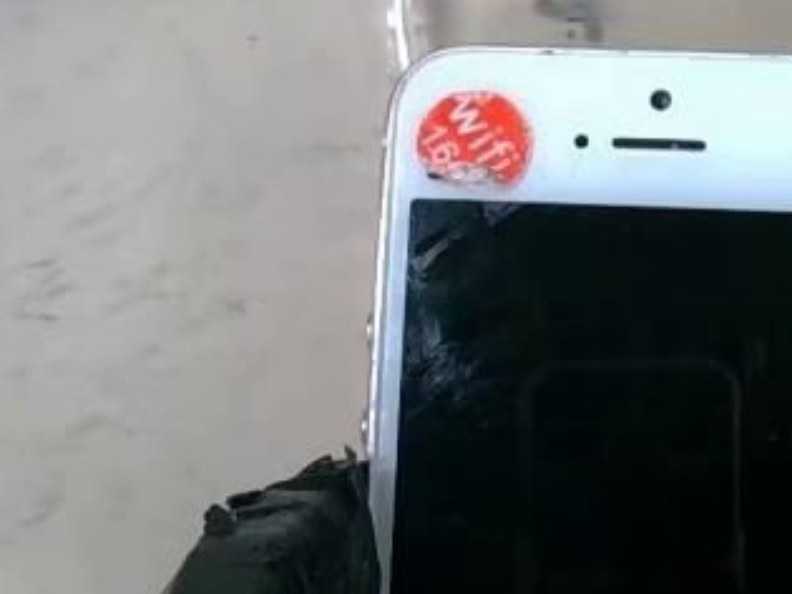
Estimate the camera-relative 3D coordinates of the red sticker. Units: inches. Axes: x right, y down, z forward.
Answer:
(-0.2, -1.1, 3.9)
